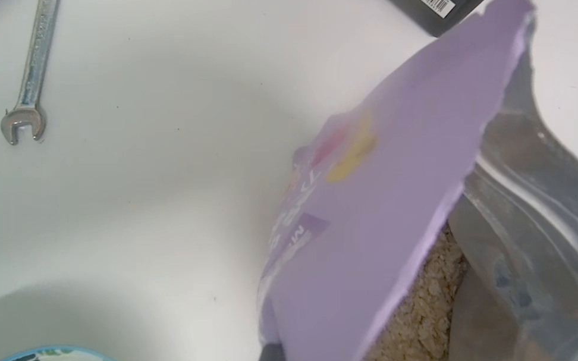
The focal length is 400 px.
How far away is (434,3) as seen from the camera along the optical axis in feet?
1.05

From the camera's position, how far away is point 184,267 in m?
0.29

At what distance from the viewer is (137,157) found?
0.29 m

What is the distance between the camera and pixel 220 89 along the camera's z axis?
31.4cm

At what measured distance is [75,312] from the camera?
0.894 feet

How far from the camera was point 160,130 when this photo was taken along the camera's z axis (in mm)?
301

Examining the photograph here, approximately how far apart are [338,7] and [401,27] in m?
0.06

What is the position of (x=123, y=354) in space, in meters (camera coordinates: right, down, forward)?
(-0.107, 0.104, 0.274)

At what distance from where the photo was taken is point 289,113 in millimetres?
320

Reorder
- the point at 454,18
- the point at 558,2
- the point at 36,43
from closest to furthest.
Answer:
the point at 36,43, the point at 454,18, the point at 558,2

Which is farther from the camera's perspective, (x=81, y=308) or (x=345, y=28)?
(x=345, y=28)

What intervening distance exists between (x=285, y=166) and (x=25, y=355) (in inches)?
7.48

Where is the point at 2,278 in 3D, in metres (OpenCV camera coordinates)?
(-0.187, 0.058, 0.269)

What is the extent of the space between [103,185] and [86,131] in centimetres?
4.1

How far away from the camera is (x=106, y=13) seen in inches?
12.17

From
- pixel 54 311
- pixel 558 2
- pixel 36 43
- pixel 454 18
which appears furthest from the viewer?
pixel 558 2

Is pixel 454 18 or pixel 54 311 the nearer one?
pixel 54 311

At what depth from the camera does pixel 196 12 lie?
0.32 m

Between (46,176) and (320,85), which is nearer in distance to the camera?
(46,176)

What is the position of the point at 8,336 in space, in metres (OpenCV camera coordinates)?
(-0.177, 0.090, 0.264)

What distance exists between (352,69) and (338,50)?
2.0 cm

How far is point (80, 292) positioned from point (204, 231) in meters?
0.09
